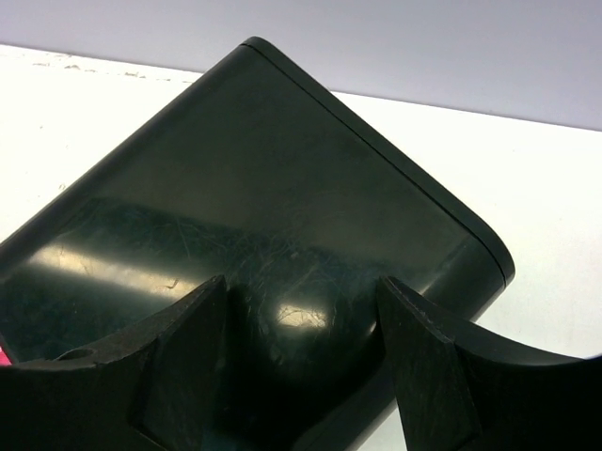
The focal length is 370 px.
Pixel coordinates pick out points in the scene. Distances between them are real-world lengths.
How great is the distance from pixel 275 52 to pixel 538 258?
291 millimetres

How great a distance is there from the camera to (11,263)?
0.553 ft

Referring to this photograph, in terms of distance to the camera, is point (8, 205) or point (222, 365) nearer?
point (222, 365)

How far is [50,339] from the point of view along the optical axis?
0.514 ft

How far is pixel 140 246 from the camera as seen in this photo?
0.540 feet

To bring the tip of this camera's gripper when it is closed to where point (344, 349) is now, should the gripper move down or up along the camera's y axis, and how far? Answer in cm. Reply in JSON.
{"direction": "down", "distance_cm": 2.3}

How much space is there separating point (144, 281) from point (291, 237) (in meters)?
0.067

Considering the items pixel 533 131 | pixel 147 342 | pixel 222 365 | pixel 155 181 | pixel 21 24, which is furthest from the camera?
pixel 21 24

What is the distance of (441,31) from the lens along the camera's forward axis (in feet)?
0.973

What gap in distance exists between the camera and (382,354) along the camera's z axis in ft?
0.462

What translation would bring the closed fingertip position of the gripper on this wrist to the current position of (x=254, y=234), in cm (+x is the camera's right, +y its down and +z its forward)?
(-2.0, -2.1, 1.3)

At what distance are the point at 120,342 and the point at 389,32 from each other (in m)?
0.316

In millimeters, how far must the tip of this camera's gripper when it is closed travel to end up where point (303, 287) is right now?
4

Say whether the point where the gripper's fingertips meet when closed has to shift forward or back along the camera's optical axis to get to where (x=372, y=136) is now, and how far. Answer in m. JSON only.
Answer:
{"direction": "forward", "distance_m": 0.022}

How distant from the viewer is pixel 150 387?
0.246 ft

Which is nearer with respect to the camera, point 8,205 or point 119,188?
point 119,188

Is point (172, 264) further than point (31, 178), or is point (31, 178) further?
point (31, 178)

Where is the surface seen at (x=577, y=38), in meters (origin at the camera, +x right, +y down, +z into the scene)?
(0.205, -0.144, 0.277)

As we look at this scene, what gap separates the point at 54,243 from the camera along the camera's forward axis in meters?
0.169

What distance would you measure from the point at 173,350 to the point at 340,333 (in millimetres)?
73

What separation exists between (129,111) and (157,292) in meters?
0.317

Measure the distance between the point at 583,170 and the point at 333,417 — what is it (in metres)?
0.356

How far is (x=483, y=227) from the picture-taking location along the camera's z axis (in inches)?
6.19

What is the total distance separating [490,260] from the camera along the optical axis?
15.7cm

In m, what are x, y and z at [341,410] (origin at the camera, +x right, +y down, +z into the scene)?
(0.013, 0.067, 0.135)

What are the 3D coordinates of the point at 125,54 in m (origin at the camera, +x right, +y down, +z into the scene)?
(-0.201, -0.194, 0.408)

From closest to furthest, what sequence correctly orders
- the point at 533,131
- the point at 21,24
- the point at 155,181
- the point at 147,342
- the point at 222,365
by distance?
the point at 147,342 < the point at 222,365 < the point at 155,181 < the point at 533,131 < the point at 21,24
